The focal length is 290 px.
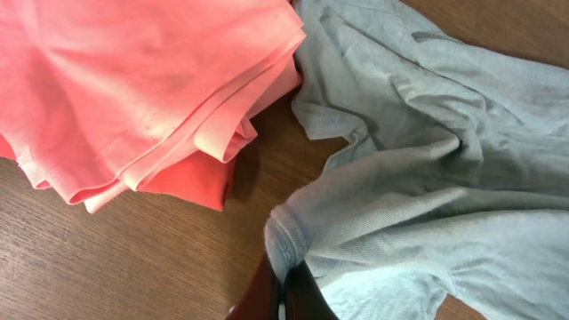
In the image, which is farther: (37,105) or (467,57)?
(467,57)

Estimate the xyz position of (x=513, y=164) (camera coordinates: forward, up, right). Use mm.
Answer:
(269, -3, 215)

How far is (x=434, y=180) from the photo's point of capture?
0.260 m

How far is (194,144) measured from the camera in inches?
6.75

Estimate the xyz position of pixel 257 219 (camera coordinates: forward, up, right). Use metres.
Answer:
(0.241, -0.049, -0.023)

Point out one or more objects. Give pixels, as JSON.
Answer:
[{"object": "grey-blue shirt", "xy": [293, 244]}]

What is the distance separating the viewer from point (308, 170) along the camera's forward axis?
9.73 inches

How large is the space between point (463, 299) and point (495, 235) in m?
0.064

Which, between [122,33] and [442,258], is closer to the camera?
[122,33]

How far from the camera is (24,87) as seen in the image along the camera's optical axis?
0.161 m

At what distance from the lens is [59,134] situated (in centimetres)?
15.2

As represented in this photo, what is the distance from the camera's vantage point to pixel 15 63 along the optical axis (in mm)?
167

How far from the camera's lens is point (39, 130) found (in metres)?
0.150

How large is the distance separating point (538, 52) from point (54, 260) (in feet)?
1.523

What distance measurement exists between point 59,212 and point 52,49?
126 millimetres

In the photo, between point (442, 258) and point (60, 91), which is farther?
point (442, 258)

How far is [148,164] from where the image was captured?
0.519ft

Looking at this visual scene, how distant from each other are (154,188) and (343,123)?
15.8 cm
